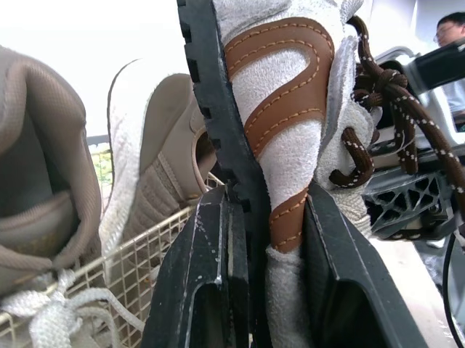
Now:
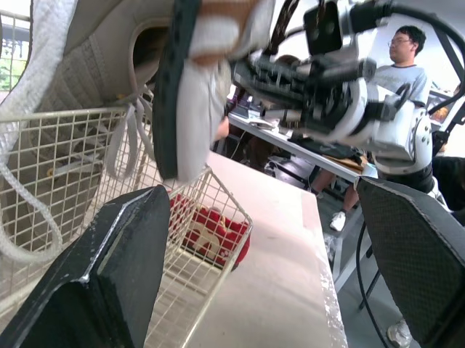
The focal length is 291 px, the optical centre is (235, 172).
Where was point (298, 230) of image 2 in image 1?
[395, 268]
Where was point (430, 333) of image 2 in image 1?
on the gripper
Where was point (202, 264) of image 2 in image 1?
hidden
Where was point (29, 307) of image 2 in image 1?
on the gripper
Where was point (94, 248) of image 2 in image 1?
on the gripper
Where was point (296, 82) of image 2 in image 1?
moved
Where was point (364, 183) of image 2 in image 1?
on the gripper
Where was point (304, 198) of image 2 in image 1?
hidden
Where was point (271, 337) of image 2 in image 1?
out of view
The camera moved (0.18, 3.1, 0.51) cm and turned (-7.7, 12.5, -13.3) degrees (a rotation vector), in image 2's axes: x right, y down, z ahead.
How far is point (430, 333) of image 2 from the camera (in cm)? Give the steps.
Match in image 1: it moves with the camera, so can't triangulate
Estimated depth ~ 6.5 cm
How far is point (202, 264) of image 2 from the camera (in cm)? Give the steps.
Match in image 1: hidden, so can't triangulate
Estimated depth ~ 38.1 cm
